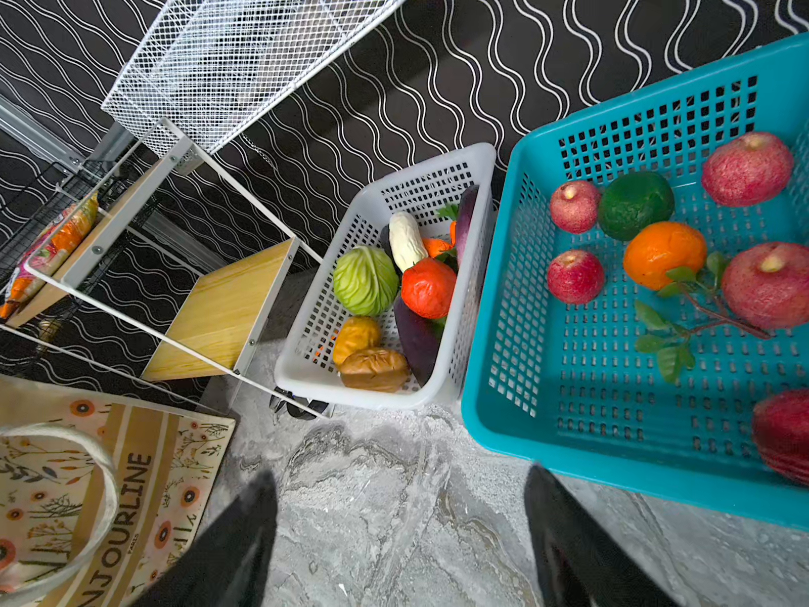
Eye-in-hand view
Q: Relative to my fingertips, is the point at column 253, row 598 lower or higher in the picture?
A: lower
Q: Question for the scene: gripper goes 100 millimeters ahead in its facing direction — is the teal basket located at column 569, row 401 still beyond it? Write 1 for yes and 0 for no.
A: 1
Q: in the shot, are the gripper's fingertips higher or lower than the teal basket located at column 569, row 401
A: lower
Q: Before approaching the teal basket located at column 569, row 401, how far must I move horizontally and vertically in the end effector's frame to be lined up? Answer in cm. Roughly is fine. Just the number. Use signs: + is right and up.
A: +16, -15
